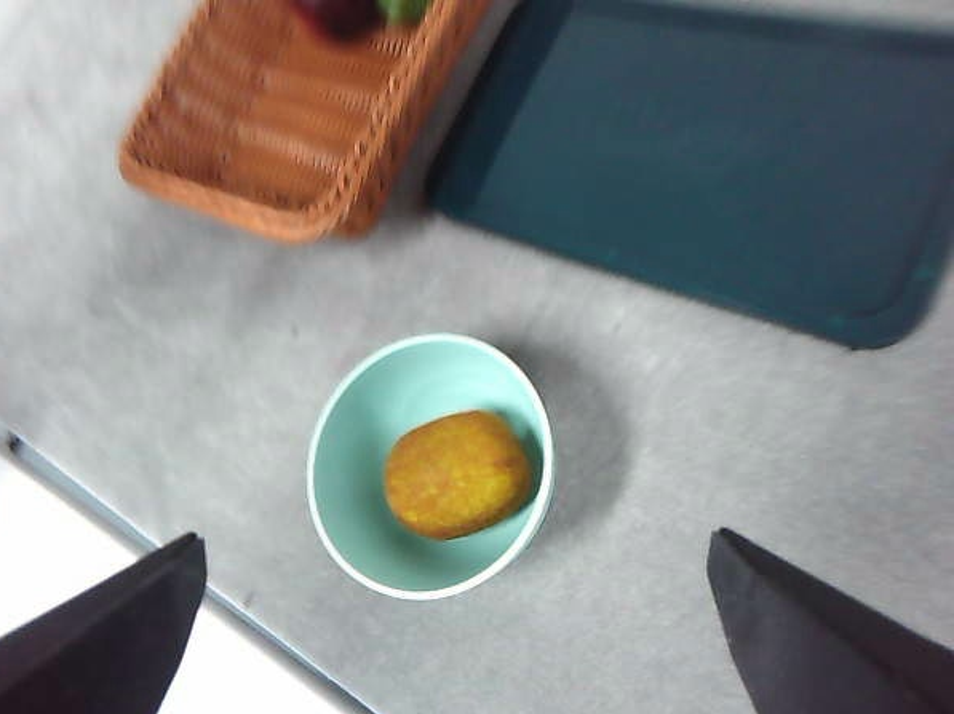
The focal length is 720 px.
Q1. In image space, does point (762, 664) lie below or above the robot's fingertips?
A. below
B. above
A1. A

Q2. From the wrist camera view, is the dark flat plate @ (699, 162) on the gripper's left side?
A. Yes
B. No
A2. B

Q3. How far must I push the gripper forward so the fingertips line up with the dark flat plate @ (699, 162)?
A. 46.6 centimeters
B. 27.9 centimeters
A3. B

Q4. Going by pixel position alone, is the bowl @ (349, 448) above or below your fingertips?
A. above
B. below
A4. A

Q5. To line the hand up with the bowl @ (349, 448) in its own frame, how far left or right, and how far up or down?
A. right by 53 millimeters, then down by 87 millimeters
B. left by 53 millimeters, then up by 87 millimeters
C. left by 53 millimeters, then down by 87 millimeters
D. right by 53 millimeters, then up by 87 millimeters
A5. C

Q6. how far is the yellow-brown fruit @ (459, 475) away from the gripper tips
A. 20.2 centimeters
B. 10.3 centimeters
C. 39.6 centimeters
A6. A

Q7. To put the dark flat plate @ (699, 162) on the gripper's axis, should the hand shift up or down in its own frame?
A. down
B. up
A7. B

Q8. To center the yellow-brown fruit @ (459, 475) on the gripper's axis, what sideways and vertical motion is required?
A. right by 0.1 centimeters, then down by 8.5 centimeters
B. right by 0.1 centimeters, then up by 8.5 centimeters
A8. A

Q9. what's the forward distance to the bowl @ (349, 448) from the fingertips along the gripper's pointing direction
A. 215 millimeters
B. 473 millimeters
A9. A

